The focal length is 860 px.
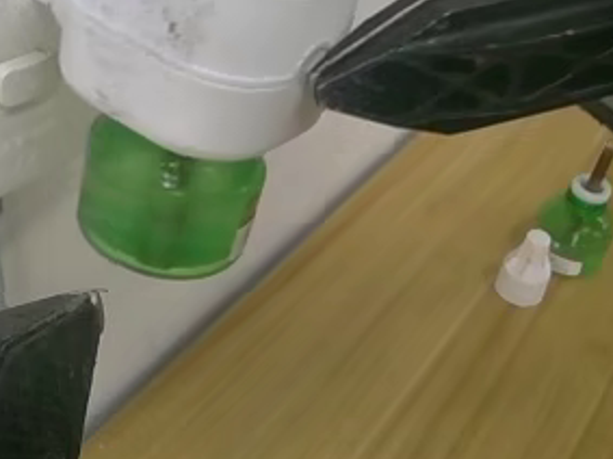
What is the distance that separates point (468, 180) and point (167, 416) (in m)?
0.253

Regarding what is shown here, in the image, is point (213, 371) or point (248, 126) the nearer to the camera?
point (248, 126)

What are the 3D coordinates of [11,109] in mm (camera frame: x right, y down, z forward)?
(-74, -30, 216)

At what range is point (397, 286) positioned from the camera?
471mm

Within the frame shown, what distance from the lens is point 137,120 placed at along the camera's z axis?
0.551 ft

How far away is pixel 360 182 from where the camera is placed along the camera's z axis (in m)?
0.536

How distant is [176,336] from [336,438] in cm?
9.1

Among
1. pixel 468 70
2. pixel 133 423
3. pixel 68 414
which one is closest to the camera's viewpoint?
pixel 68 414

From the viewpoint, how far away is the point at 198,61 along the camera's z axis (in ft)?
0.514

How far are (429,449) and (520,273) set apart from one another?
114mm

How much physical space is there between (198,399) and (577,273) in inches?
8.80

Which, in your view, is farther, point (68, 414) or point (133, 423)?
point (133, 423)

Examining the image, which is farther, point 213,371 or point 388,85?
point 213,371

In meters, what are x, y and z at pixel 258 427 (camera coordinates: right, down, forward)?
(-0.022, 0.092, 0.396)

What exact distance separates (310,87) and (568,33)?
5.1 centimetres

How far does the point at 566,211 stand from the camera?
0.464m

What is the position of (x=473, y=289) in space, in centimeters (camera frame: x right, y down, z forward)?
(9.3, 3.3, 47.3)

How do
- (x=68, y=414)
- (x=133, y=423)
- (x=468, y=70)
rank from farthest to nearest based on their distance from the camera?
(x=133, y=423), (x=468, y=70), (x=68, y=414)

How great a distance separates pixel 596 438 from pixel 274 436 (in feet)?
0.509

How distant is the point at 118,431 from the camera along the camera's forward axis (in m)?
0.387

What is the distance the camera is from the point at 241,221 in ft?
0.647

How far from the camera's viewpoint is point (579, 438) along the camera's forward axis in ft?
1.326

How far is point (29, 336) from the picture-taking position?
8.2 centimetres
